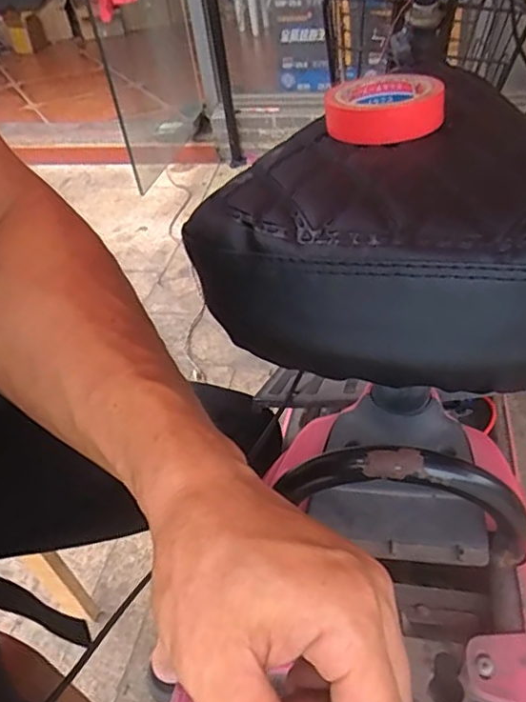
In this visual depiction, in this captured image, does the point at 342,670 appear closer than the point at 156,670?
Yes

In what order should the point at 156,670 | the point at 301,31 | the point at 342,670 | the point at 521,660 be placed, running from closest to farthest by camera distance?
1. the point at 342,670
2. the point at 521,660
3. the point at 156,670
4. the point at 301,31

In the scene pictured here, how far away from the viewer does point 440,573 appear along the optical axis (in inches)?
12.27

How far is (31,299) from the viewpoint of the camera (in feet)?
0.89

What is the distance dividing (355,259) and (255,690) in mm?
148

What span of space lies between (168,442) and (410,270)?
0.11 meters

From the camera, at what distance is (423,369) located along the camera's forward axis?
0.659 ft

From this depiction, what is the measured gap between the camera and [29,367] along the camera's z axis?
26.4cm

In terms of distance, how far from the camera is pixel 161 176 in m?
2.00

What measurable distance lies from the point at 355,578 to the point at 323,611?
1.6cm

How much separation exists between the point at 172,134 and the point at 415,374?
82.03 inches

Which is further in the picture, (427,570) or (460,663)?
(427,570)

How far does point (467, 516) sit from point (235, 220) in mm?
229

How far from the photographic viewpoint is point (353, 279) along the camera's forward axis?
0.643 ft

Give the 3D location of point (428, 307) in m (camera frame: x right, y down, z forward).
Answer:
(0.060, -0.016, 0.191)

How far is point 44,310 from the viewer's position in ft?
0.87

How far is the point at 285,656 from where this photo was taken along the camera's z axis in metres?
0.18

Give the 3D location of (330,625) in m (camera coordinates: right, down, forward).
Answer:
(0.021, 0.087, 0.168)

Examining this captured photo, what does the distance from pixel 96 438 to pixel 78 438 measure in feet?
0.04

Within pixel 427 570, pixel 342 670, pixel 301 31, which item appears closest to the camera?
pixel 342 670

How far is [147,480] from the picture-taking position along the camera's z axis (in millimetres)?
216

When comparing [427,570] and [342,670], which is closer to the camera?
[342,670]

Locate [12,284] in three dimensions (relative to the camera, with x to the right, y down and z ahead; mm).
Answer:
(-116, -31, 276)
